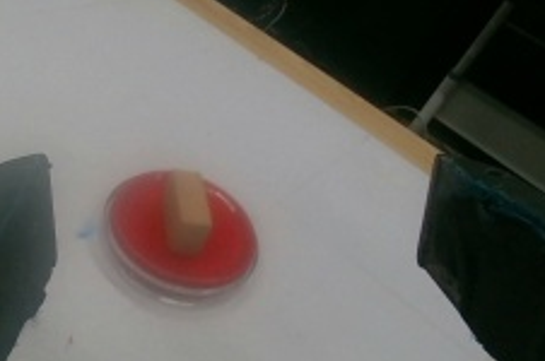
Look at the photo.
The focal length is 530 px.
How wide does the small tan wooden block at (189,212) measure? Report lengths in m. about 0.022 meters
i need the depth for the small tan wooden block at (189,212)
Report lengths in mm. about 237 millimeters
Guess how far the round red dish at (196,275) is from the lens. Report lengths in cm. about 24.0 centimeters
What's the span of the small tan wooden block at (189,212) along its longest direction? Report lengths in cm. about 4.0 centimeters
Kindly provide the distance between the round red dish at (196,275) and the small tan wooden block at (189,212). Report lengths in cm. about 2.9 centimeters
